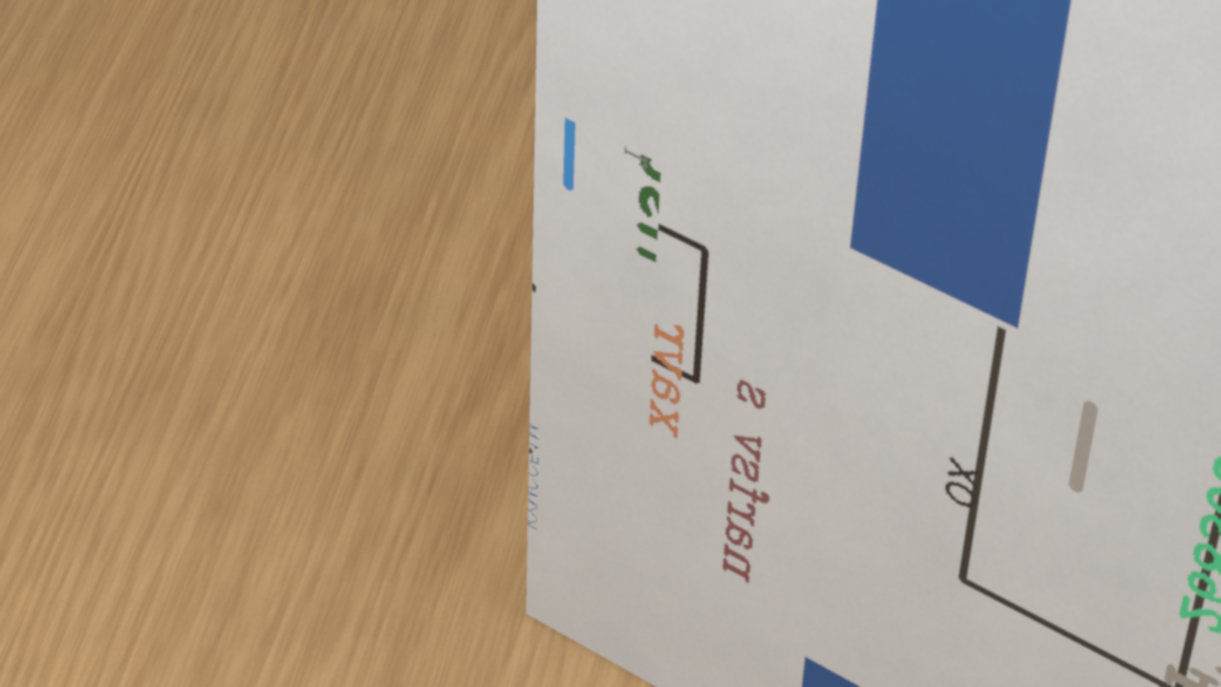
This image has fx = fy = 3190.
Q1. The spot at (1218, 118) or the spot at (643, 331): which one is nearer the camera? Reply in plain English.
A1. The spot at (1218, 118).

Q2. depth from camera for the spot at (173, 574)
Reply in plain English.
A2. Its depth is about 23.5 inches.

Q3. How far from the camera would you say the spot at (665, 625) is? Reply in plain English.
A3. Estimated at 22.3 inches.

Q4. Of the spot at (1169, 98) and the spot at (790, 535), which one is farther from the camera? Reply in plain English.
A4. The spot at (790, 535), by depth.

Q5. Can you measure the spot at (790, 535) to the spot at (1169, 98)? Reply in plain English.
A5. Close to 5.1 inches.

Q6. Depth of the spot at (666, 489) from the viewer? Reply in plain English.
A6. Looks like 21.4 inches.

